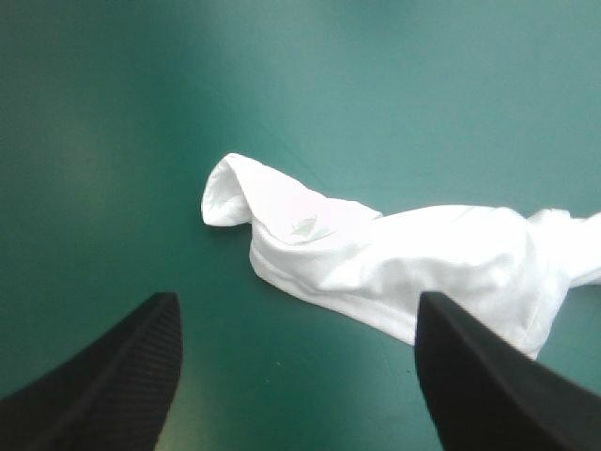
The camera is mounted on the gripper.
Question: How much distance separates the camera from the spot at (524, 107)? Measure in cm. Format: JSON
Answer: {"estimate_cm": 35.3}

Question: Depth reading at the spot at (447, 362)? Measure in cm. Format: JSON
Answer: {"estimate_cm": 9.8}

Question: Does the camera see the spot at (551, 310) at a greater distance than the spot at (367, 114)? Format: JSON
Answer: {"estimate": false}

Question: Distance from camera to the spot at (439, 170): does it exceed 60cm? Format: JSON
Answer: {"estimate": false}

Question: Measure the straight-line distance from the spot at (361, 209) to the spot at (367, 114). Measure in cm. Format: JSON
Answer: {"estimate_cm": 7.9}

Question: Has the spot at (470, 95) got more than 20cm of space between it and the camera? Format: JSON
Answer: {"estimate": true}

